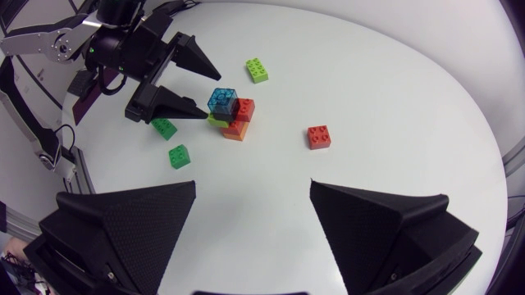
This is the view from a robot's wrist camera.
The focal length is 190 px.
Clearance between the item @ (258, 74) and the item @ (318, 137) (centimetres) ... 15.4
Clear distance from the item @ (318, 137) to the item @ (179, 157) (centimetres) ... 19.9
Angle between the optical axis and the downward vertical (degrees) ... 28
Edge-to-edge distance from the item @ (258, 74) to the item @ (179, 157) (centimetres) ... 19.2
